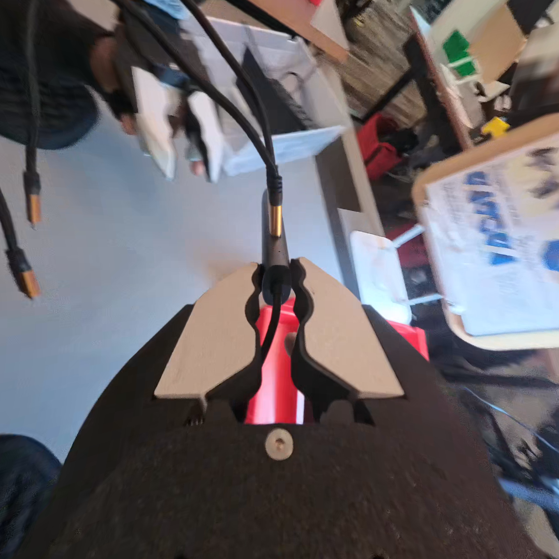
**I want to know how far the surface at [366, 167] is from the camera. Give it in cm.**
The z-distance from the camera to the surface at [366, 167] is 196.1 centimeters.

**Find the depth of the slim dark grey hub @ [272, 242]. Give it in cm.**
The depth of the slim dark grey hub @ [272, 242] is 13.1 centimeters.

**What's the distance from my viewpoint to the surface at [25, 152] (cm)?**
In camera coordinates, the surface at [25, 152] has a depth of 27.6 centimeters.

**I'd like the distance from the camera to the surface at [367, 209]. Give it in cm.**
The image puts the surface at [367, 209] at a depth of 63.2 centimeters.

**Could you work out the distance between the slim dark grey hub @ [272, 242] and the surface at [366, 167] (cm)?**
The vector from the slim dark grey hub @ [272, 242] to the surface at [366, 167] has a length of 217.5 centimeters.

